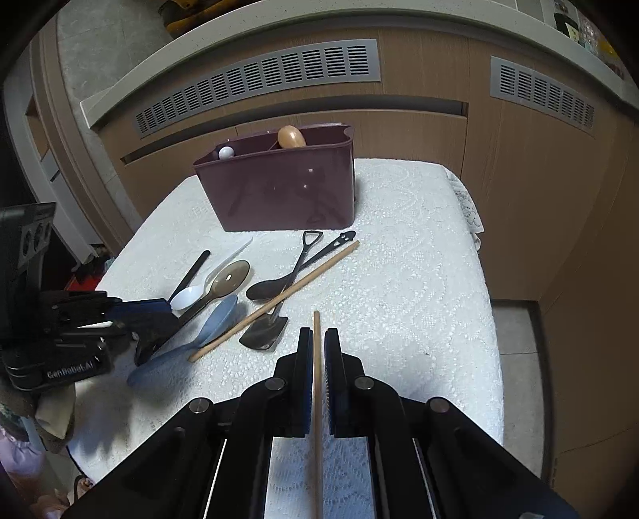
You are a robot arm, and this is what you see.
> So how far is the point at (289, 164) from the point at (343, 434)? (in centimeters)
23.1 centimeters
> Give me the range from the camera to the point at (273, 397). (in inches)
2.8 inches
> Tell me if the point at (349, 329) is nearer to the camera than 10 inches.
yes
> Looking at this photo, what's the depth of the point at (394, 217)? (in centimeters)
28.8 centimeters
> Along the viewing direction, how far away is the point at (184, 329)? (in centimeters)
22.2 centimeters
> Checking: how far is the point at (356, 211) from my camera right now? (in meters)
0.306 meters
